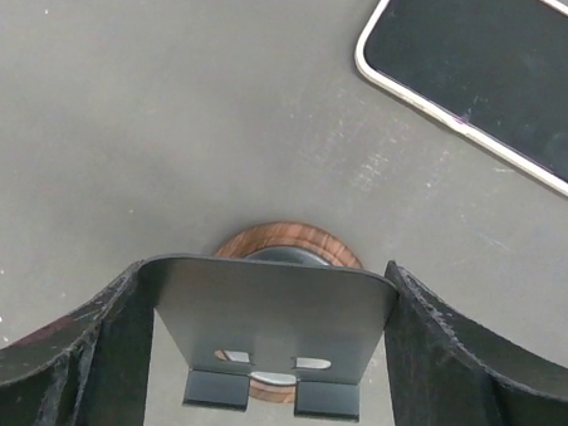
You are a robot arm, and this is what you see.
* **farther object (pixel [33, 367] | the phone stand @ [264, 326]):** The phone stand @ [264, 326].
* **pixel [563, 362] camera range:** 0.25 m.
* **pixel [338, 241] distance to camera:** 0.25 m.
* **pixel [179, 28] depth (from camera):** 0.25 m.
* **pixel [334, 167] depth value:** 0.25 m.
* **pixel [323, 201] depth value:** 0.25 m.
* **pixel [213, 171] depth estimate:** 0.26 m.
